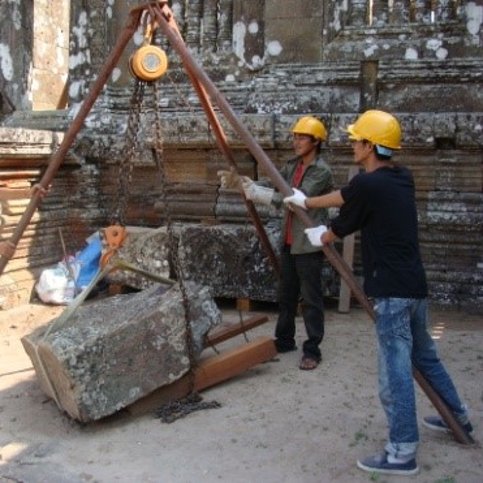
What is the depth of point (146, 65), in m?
4.016
